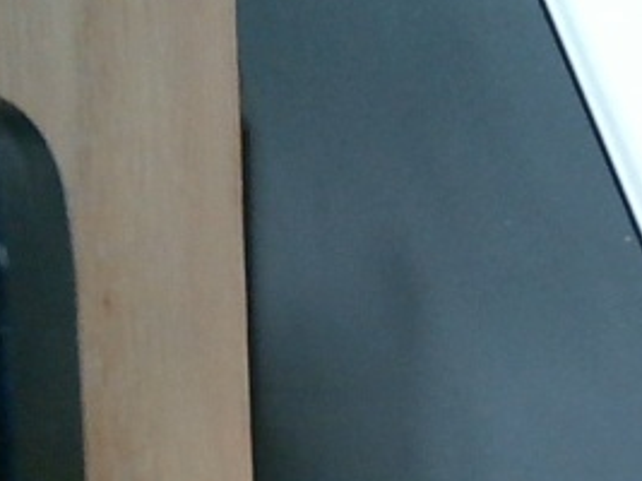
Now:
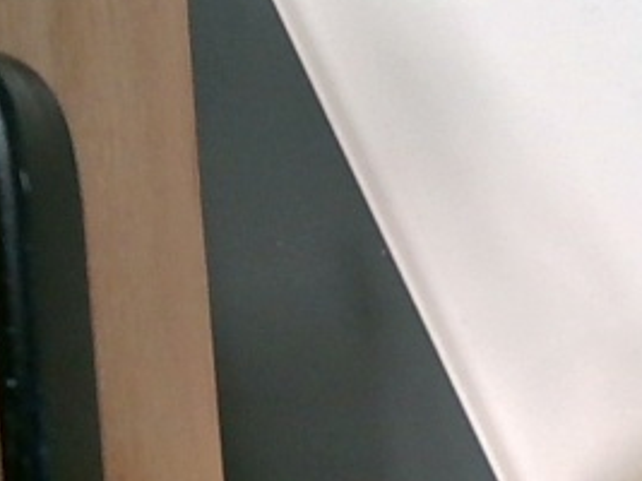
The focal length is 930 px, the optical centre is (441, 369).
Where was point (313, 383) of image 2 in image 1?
[539, 376]
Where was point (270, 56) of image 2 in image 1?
[515, 12]
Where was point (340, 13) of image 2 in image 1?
out of view
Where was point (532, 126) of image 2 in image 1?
out of view
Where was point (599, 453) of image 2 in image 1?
out of view
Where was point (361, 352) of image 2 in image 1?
[598, 346]
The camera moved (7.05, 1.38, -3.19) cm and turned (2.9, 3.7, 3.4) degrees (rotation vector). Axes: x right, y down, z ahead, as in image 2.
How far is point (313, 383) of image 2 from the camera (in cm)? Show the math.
Match in image 1: (539, 376)
Lens distortion: small
With the camera's turn undone = (539, 376) rotated by (-2.9, -3.7, -3.4) degrees = (480, 419)
Parallax in x = 480 - 313 = 167 px
Pixels from centre = 480 - 441 = 39 px
Depth = (focal length * move right - pixels from centre * move ahead) / parallax = (930 * 7.05 - 39 * (-3.19)) / 167 = (6556.5 - (-124.41)) / 167 = 6680.91 / 167 = 40.0 cm
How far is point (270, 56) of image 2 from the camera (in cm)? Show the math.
Match in image 1: (515, 12)
Lens distortion: small
With the camera's turn undone = (515, 12) rotated by (-2.9, -3.7, -3.4) degrees = (435, 64)
Parallax in x = 435 - 270 = 165 px
Pixels from centre = 435 - 441 = -6 px
Depth = (focal length * move right - pixels from centre * move ahead) / parallax = (930 * 7.05 - (-6) * (-3.19)) / 165 = (6556.5 - 19.14) / 165 = 6537.36 / 165 = 39.6 cm
